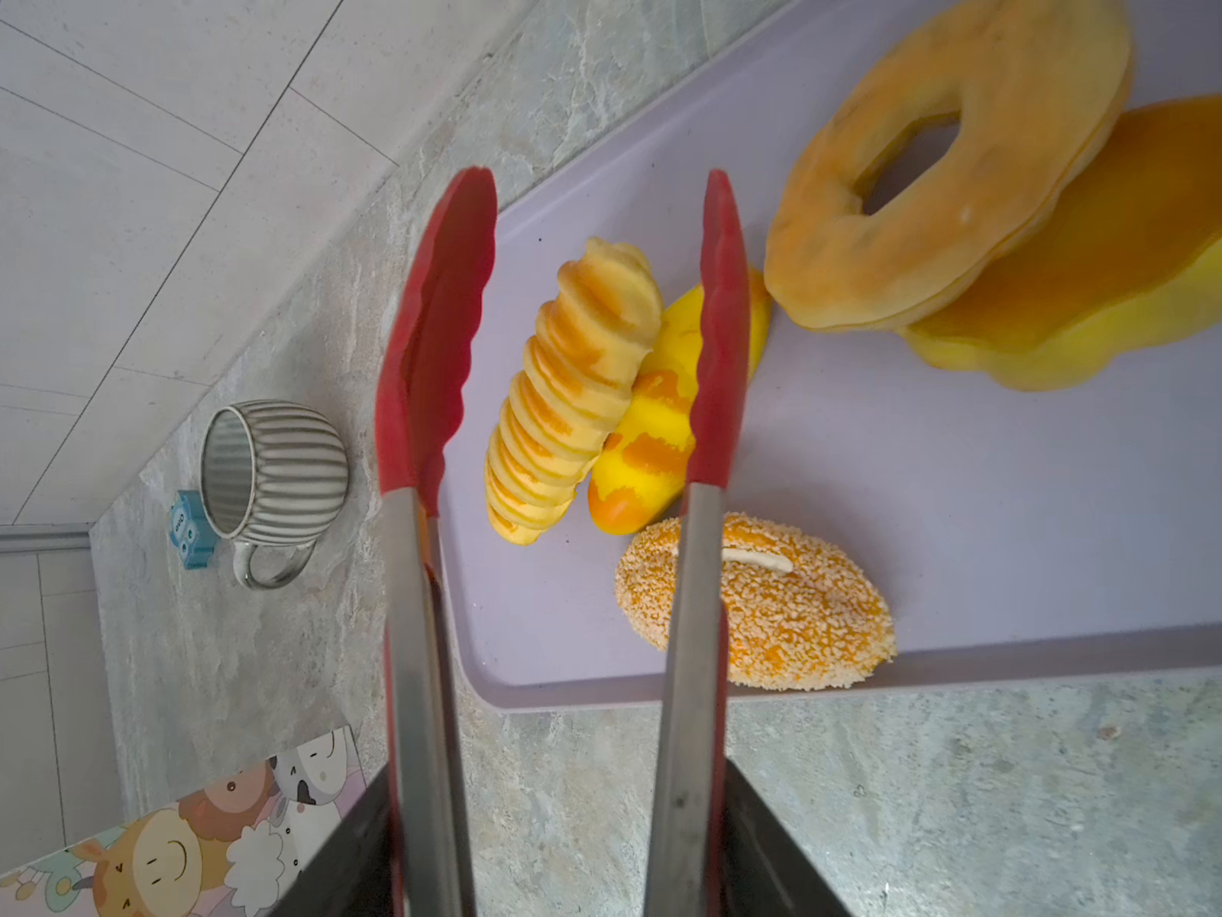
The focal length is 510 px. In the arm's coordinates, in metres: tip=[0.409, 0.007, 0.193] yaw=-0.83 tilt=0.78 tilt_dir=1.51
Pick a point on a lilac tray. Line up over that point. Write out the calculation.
Lilac tray: pixel (999, 516)
Where the gripper would land: (549, 790)
Error right in the picture ~ 0.086 m
Error up in the picture ~ 0.048 m
Picture right, in the arm's axes = (cos(yaw), sin(yaw)) = (cos(-0.83), sin(-0.83)) = (0.675, -0.738)
Picture up, in the arm's axes = (-sin(yaw), cos(yaw)) = (0.738, 0.675)
Move = error right * picture right + error up * picture up = 0.086 * (0.675, -0.738) + 0.048 * (0.738, 0.675) = (0.093, -0.031) m
Goal = tip + move = (0.409, 0.007) + (0.093, -0.031) = (0.502, -0.024) m
Distance to move = sqrt(0.093**2 + (-0.031)**2) = 0.098 m
Lined up before moving (within 0.02 m)? 0.098 >= 0.02, so no
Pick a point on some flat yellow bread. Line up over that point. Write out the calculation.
Flat yellow bread: pixel (1134, 262)
Where the gripper would land: (549, 790)
Error right in the picture ~ 0.108 m
Error up in the picture ~ 0.109 m
Picture right, in the arm's axes = (cos(yaw), sin(yaw)) = (cos(-0.83), sin(-0.83)) = (0.675, -0.738)
Picture up, in the arm's axes = (-sin(yaw), cos(yaw)) = (0.738, 0.675)
Move = error right * picture right + error up * picture up = 0.108 * (0.675, -0.738) + 0.109 * (0.738, 0.675) = (0.153, -0.006) m
Goal = tip + move = (0.409, 0.007) + (0.153, -0.006) = (0.562, 0.001) m
Distance to move = sqrt(0.153**2 + (-0.006)**2) = 0.153 m
Lined up before moving (within 0.02 m)? 0.153 >= 0.02, so no
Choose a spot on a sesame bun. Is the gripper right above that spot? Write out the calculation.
Sesame bun: pixel (785, 612)
Where the gripper would land: (549, 790)
Error right in the picture ~ 0.020 m
Error up in the picture ~ 0.016 m
Picture right, in the arm's axes = (cos(yaw), sin(yaw)) = (cos(-0.83), sin(-0.83)) = (0.675, -0.738)
Picture up, in the arm's axes = (-sin(yaw), cos(yaw)) = (0.738, 0.675)
Move = error right * picture right + error up * picture up = 0.020 * (0.675, -0.738) + 0.016 * (0.738, 0.675) = (0.025, -0.004) m
Goal = tip + move = (0.409, 0.007) + (0.025, -0.004) = (0.434, 0.003) m
Distance to move = sqrt(0.025**2 + (-0.004)**2) = 0.025 m
Lined up (within 0.02 m)? 0.025 >= 0.02, so no
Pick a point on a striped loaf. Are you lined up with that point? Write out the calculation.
Striped loaf: pixel (649, 444)
Where the gripper would land: (549, 790)
Error right in the picture ~ -0.036 m, after correcting for the viewing angle (in raw pixels, the point is right of the landing spot)
Error up in the picture ~ 0.079 m
Picture right, in the arm's axes = (cos(yaw), sin(yaw)) = (cos(-0.83), sin(-0.83)) = (0.675, -0.738)
Picture up, in the arm's axes = (-sin(yaw), cos(yaw)) = (0.738, 0.675)
Move = error right * picture right + error up * picture up = -0.036 * (0.675, -0.738) + 0.079 * (0.738, 0.675) = (0.034, 0.080) m
Goal = tip + move = (0.409, 0.007) + (0.034, 0.080) = (0.443, 0.087) m
Distance to move = sqrt(0.034**2 + 0.080**2) = 0.087 m
Lined up (within 0.02 m)? 0.087 >= 0.02, so no
